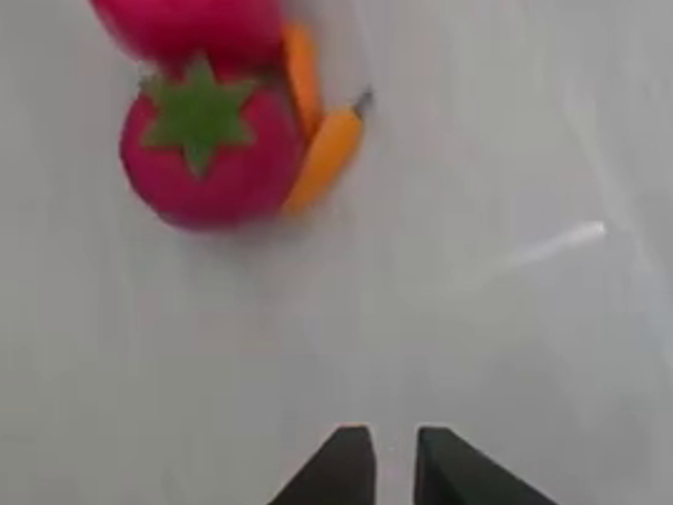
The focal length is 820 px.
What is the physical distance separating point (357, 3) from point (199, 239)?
12.2 centimetres

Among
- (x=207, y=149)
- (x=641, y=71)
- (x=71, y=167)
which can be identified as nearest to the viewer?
(x=207, y=149)

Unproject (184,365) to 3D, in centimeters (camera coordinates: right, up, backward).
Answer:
(-6.6, -4.9, -35.1)

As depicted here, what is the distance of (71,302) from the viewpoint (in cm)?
36.7

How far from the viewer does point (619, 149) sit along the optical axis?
0.33 m

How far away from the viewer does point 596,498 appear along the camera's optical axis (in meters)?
0.31

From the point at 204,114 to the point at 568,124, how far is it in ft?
0.47

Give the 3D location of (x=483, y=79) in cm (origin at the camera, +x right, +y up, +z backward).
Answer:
(6.0, 7.0, -34.1)

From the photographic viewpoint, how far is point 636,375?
311 mm

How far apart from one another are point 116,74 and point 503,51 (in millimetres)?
173

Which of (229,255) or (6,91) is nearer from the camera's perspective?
(229,255)

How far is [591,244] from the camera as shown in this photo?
32.2 cm

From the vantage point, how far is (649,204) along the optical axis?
319mm

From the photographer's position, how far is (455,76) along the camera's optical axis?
344mm

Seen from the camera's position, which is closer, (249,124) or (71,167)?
(249,124)

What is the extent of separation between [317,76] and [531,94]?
9.0cm

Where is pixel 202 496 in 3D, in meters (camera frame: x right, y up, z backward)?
(-0.058, -0.104, -0.340)

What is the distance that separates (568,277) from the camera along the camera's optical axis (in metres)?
0.32

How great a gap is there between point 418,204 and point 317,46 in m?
0.08

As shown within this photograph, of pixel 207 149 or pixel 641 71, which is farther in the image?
pixel 641 71

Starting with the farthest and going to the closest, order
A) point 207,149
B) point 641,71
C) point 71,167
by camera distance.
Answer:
1. point 71,167
2. point 641,71
3. point 207,149

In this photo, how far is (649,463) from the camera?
305mm

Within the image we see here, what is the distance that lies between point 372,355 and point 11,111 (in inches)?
8.19
